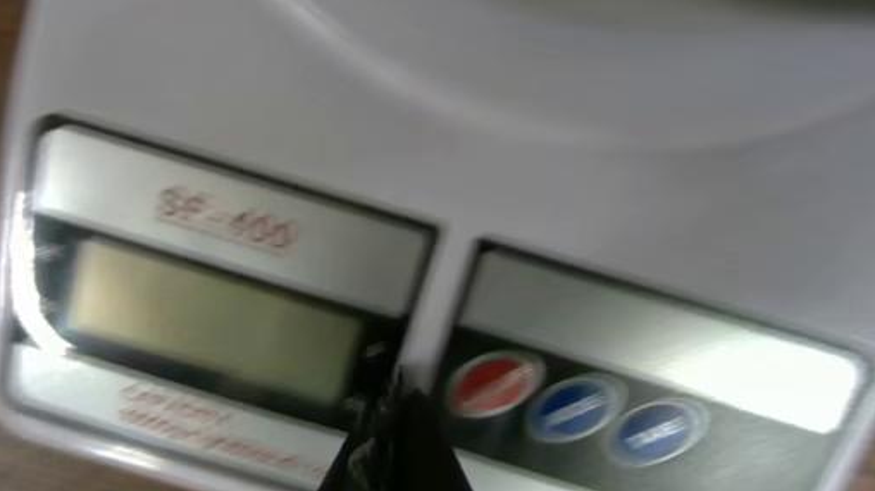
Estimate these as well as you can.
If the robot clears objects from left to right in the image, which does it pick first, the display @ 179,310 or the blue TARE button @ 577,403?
The display.
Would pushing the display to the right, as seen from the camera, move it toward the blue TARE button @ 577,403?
Yes.
